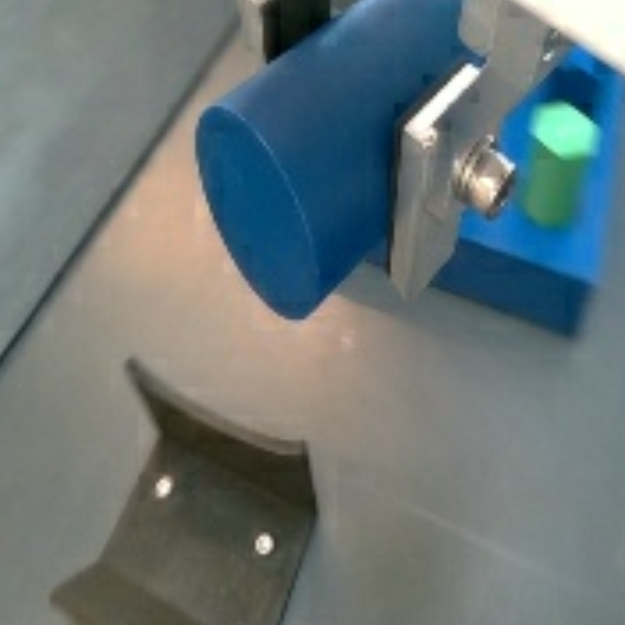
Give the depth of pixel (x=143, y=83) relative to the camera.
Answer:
21.5 in
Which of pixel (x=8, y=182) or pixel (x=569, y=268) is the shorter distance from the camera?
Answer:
Pixel (x=569, y=268)
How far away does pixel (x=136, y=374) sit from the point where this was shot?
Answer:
13.4 in
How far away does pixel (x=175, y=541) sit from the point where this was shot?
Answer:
14.0 in
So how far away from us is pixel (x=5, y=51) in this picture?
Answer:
18.8 in
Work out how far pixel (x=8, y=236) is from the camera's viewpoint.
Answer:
17.9 in
